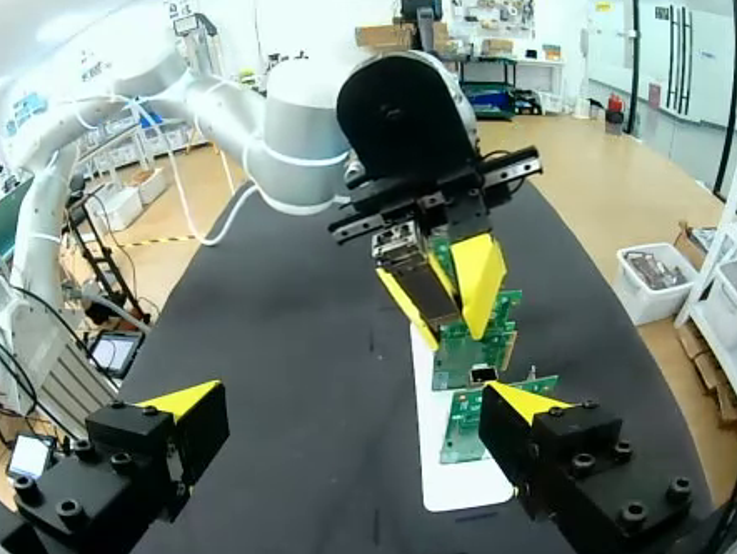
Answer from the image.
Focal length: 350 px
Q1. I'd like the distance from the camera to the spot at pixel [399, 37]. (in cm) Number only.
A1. 301.6

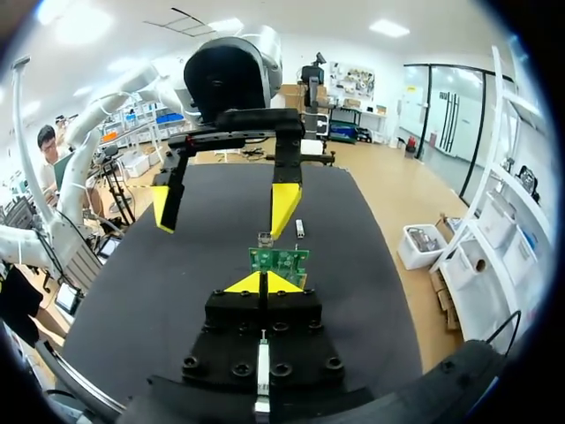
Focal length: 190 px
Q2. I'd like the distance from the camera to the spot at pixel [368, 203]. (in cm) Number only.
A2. 176.4

